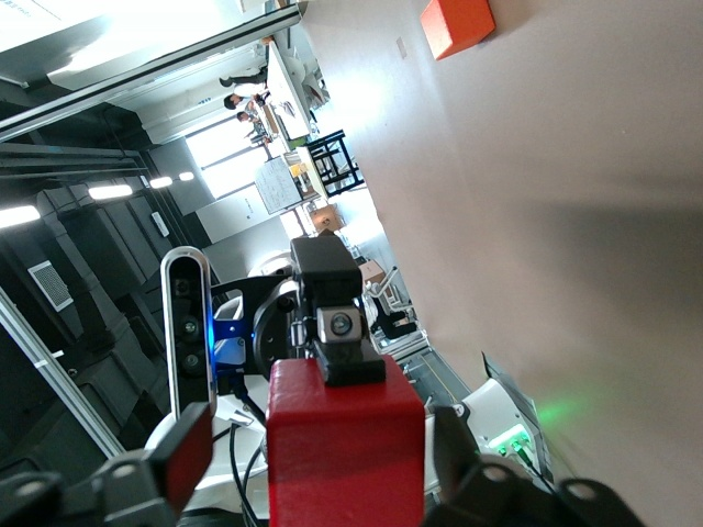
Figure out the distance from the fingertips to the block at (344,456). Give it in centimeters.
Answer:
2.7 centimeters.
